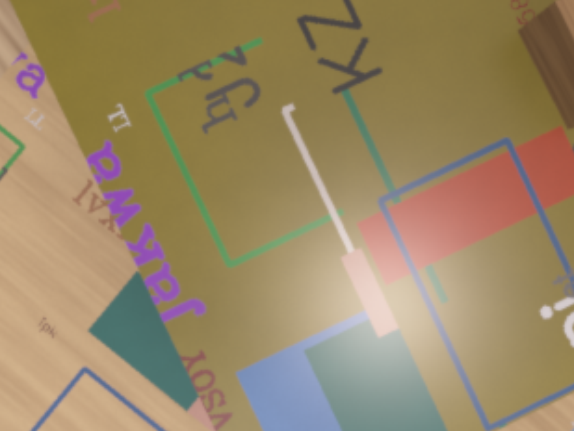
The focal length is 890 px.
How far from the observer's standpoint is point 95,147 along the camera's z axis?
233 millimetres

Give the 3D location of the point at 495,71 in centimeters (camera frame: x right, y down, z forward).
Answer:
(5.5, -3.8, 23.8)

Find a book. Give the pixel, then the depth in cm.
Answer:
(413, 123), 23.7 cm

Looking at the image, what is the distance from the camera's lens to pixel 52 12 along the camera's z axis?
0.767 feet

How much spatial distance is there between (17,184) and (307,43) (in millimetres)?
89

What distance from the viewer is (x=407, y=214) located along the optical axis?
236 millimetres

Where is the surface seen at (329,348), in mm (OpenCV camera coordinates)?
(11, 35, 234)

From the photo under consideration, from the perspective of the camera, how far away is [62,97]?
0.766 ft

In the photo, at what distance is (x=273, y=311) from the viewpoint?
9.21 inches

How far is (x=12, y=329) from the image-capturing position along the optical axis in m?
0.245

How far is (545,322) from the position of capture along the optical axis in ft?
0.776

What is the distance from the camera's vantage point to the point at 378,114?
23.6 cm
